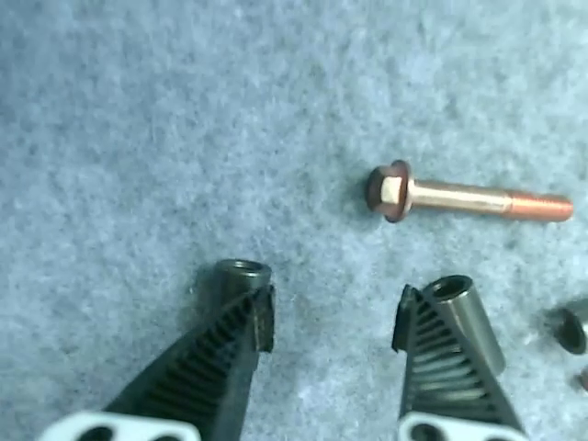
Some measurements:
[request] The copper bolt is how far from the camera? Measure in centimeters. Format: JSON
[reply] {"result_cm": 13.7}
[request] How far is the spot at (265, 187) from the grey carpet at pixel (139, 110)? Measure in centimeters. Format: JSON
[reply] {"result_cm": 4.5}
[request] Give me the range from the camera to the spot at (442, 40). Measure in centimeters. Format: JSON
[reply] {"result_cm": 13.8}
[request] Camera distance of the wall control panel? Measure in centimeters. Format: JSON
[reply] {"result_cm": null}
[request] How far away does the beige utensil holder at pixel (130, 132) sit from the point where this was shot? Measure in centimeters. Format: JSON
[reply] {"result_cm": null}
